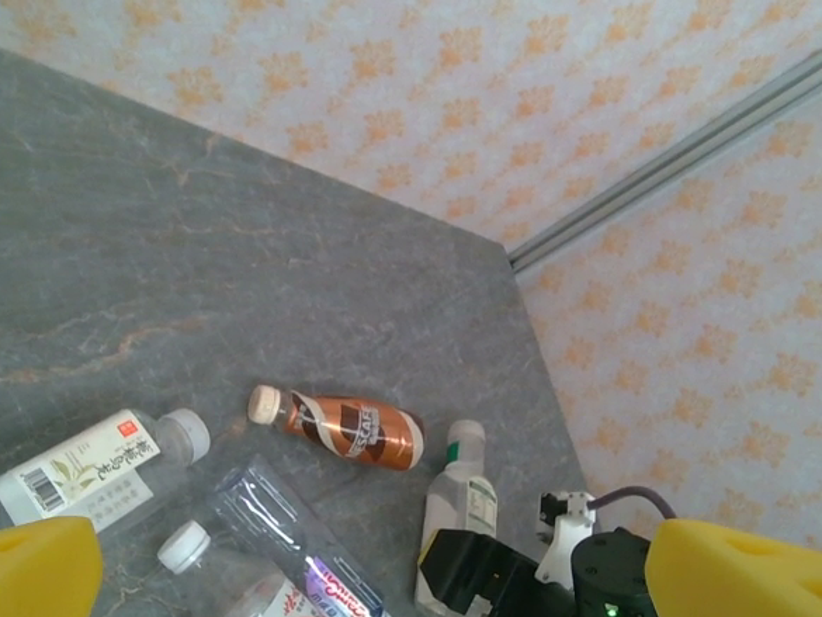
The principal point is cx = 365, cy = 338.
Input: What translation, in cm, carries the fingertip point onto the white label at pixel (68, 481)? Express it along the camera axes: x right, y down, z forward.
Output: -17.7, 5.0, 23.1
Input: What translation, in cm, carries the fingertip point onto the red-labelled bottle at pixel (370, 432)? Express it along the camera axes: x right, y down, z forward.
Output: 0.3, 4.9, 40.0
